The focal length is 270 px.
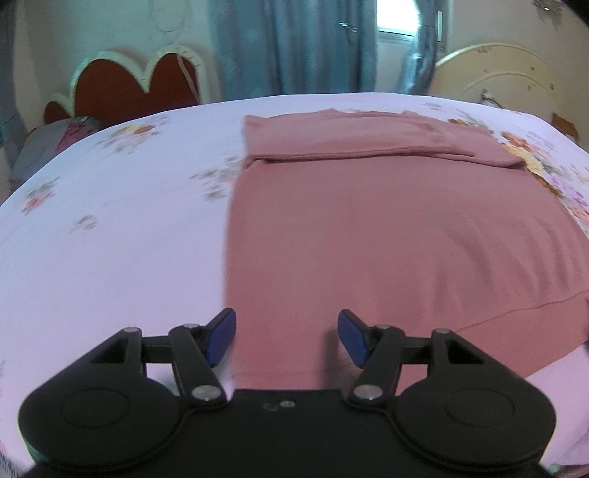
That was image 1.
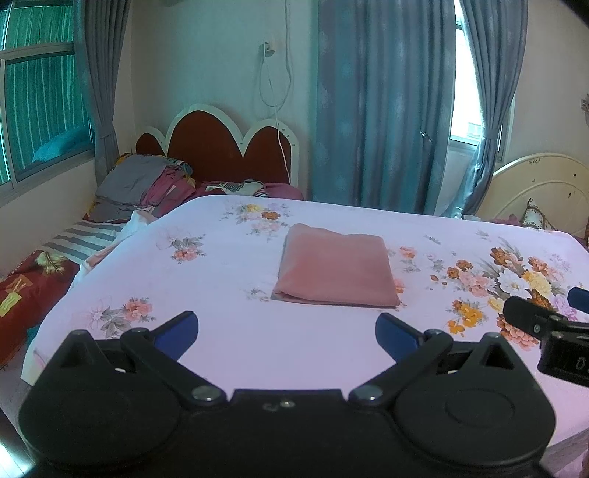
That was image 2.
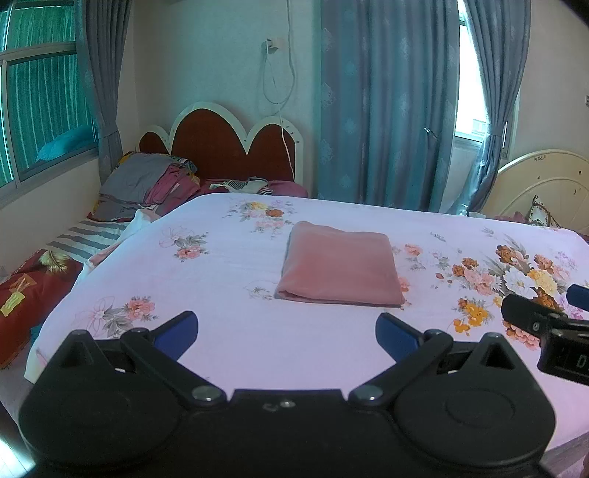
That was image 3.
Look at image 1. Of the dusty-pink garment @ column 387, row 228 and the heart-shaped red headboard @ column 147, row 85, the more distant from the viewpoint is the heart-shaped red headboard.
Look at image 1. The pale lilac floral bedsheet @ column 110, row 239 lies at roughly 275 mm from the camera.
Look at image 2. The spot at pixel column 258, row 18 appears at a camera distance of 1394 mm.
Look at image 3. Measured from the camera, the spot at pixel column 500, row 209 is 1522 mm away.
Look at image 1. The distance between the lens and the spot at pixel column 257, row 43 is 1158 mm.
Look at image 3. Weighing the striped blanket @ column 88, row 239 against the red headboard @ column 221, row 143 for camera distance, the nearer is the striped blanket.
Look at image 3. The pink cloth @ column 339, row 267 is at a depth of 607 mm.
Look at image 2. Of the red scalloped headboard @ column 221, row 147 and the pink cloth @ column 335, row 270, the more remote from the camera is the red scalloped headboard.
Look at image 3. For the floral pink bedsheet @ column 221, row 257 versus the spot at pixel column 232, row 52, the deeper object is the spot at pixel column 232, row 52.
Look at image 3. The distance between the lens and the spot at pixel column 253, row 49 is 1523 mm.
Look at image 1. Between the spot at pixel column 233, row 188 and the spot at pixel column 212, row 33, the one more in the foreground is the spot at pixel column 233, row 188.
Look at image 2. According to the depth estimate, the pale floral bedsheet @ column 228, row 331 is 484 mm from the camera.
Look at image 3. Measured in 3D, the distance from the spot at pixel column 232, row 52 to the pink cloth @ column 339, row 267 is 1804 mm.
